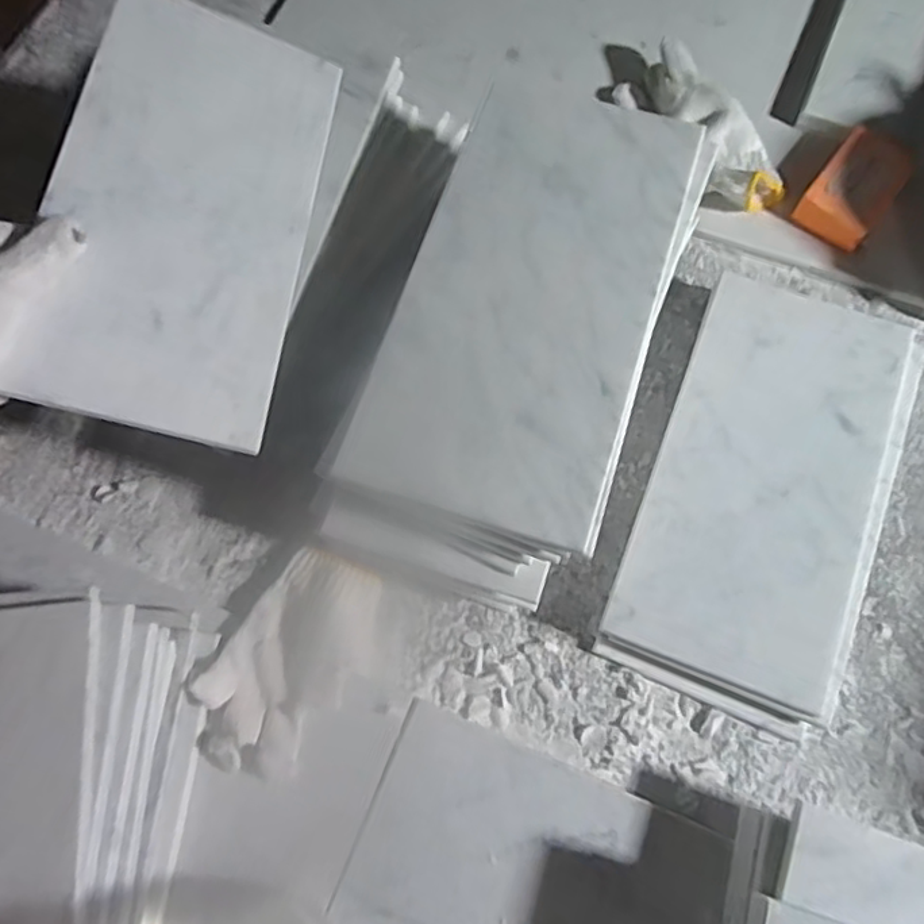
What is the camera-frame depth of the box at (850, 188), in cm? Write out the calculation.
Edge pixels: (892, 141), (817, 237)
Actual size parallel to the image plane ≈ 10.2 cm
Size in pixels = √((892 - 817)² + (237 - 141)²) = 122 px
Focal length ≈ 750 px
Distance from the camera = focal length · actual size / size in pixels = 750 · 10.2 / 122 = 62.7 cm
